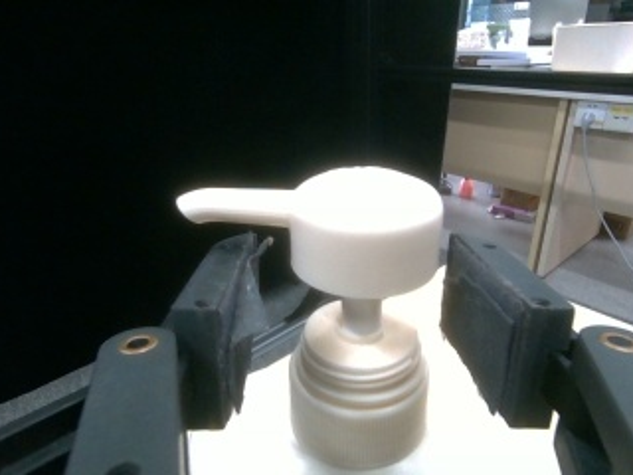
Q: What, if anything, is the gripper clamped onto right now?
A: The gripper does not appear to be clamped onto anything, as its jaws are open on either side of the object between them.
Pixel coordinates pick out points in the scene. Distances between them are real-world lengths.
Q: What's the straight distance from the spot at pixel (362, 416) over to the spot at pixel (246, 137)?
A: 1178 mm
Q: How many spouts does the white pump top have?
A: The pump top has one spout.
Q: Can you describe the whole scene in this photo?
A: A white pump dispenser top with a spout pointing left stands between two dark gripper jaws, above a brightly lit white surface. Behind it is a large black backdrop, and on the right there is a desk with a power outlet and a cable hanging down.
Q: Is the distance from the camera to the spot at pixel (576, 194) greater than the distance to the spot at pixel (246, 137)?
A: yes
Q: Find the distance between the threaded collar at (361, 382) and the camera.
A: 93 mm
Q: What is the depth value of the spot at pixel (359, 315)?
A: 96 mm
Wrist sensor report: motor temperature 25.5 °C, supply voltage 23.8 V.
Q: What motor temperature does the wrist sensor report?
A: The reported motor temperature is 25.5 °C.
